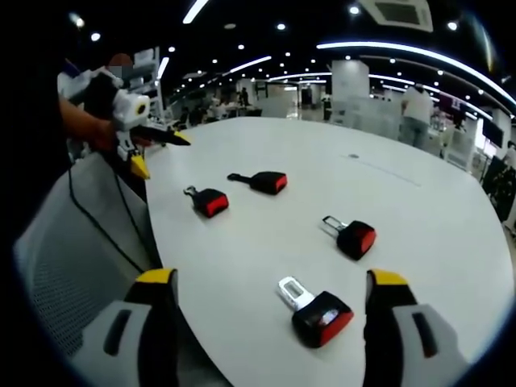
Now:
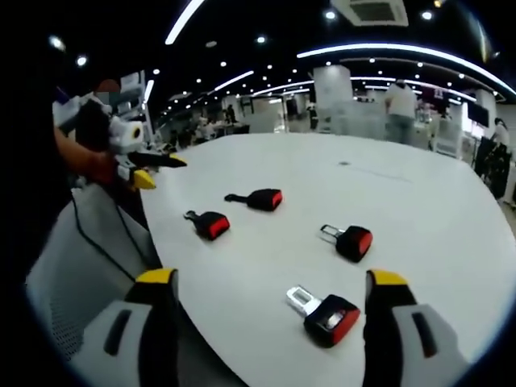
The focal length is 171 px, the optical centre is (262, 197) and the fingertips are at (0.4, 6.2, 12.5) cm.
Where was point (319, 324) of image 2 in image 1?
[308, 322]
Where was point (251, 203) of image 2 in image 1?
[253, 185]
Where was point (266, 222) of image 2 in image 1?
[267, 205]
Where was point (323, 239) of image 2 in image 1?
[324, 231]
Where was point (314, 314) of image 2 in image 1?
[304, 309]
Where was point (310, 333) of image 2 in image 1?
[298, 330]
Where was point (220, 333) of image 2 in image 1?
[205, 318]
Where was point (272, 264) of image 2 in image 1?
[267, 251]
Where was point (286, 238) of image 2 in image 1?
[286, 224]
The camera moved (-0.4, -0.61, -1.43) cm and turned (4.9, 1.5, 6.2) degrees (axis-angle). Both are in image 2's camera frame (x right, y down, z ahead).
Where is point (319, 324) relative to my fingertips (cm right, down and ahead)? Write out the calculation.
Same point in image 1: (308, 322)
Lens distortion: too large to triangulate
Depth ≈ 12.3 cm
Right of the camera ≈ 5.4 cm
Down from the camera ≈ 12.0 cm
From the fingertips = (right, down, depth) - fingertips = (5.4, 12.0, 12.3) - (0.4, 6.2, 12.5) = (5.0, 5.8, -0.2) cm
Would the fingertips close on that exact spot? no
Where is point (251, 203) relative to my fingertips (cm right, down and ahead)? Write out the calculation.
Same point in image 1: (253, 185)
Lens distortion: small
Corrected for the turn = (253, 185) rotated by (-4.9, -1.5, -6.2) degrees = (248, 201)
Shift in x = 248 - 251 = -3 px, too small to triangulate
Depth ≈ 38.5 cm
Right of the camera ≈ -2.7 cm
Down from the camera ≈ 1.3 cm
From the fingertips = (right, down, depth) - fingertips = (-2.7, 1.3, 38.5) - (0.4, 6.2, 12.5) = (-3.1, -4.9, 26.0) cm
Would the fingertips close on that exact spot? no
